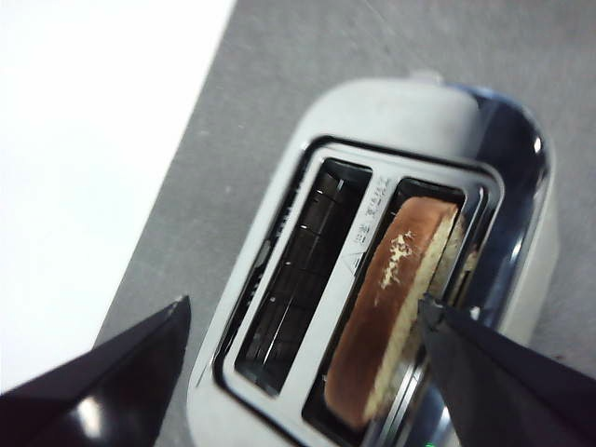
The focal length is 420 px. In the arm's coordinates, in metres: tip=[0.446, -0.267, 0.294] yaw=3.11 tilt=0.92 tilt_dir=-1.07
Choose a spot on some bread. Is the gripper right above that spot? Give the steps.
Bread: at (404, 261)
Going straight down, the gripper lands at: (362, 326)
Offset right in the picture ≈ 0.019 m
Offset up in the picture ≈ 0.023 m
Picture right, in the arm's axes = (cos(yaw), sin(yaw)) = (cos(3.11), sin(3.11)) = (-1.000, 0.032)
Picture up, in the arm's axes = (-sin(yaw), cos(yaw)) = (-0.032, -1.000)
Move = offset right × picture right + offset up × picture up = 0.019 × (-1.000, 0.032) + 0.023 × (-0.032, -1.000) = (-0.020, -0.022) m
Target = tip + move = (0.446, -0.267) + (-0.020, -0.022) = (0.426, -0.289) m
Length of the move = √((-0.020)² + (-0.022)²) = 0.030 m
Lined up (within 0.02 m)? 0.030 ≥ 0.02, so no
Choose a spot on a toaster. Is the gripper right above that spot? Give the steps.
Toaster: at (377, 143)
Going straight down, the gripper lands at: (362, 326)
Offset right in the picture ≈ -0.009 m (as if seen from straight overhead; perspective puts the point's pixel right of the landing spot)
Offset up in the picture ≈ 0.113 m
Picture right, in the arm's axes = (cos(yaw), sin(yaw)) = (cos(3.11), sin(3.11)) = (-1.000, 0.032)
Picture up, in the arm's axes = (-sin(yaw), cos(yaw)) = (-0.032, -1.000)
Move = offset right × picture right + offset up × picture up = -0.009 × (-1.000, 0.032) + 0.113 × (-0.032, -1.000) = (0.005, -0.113) m
Target = tip + move = (0.446, -0.267) + (0.005, -0.113) = (0.451, -0.380) m
Length of the move = √(0.005² + (-0.113)²) = 0.113 m
Lined up (within 0.02 m)? 0.113 ≥ 0.02, so no
